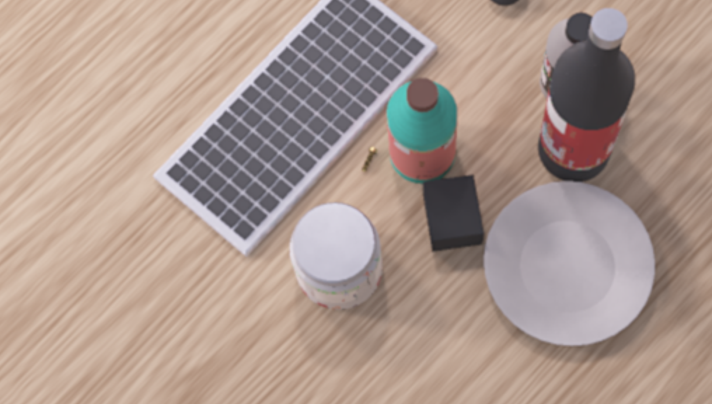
How far from the camera would you say the point at (x=318, y=344) is? -> about 4.7 feet
In this picture, how far from the camera is the bottle @ (x=422, y=131)? -> about 4.5 feet
How far away from the viewer does the plate @ (x=569, y=263) sit? -> about 4.8 feet
